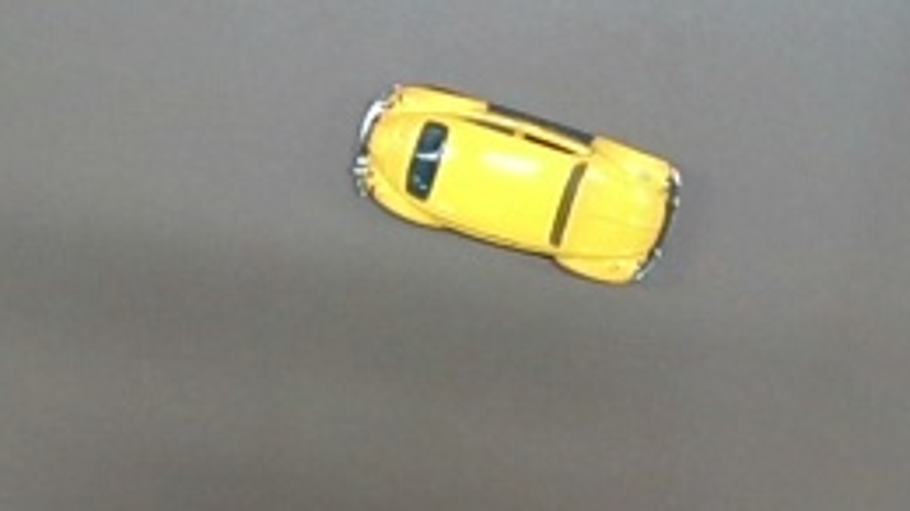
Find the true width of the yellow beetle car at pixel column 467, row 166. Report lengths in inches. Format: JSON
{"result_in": 1.8}

